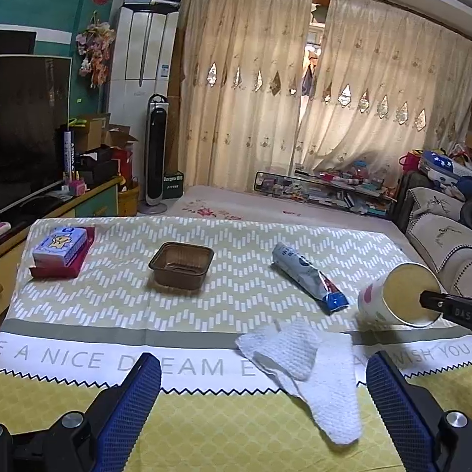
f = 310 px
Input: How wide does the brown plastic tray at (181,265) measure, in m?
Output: ~0.072 meters
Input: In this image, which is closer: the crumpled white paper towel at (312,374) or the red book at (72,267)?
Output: The crumpled white paper towel
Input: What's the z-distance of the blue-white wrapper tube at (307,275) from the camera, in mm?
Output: ~385 millimeters
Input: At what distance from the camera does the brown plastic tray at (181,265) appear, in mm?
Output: ~358 millimeters
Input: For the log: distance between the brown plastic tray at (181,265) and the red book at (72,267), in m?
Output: ~0.145 meters
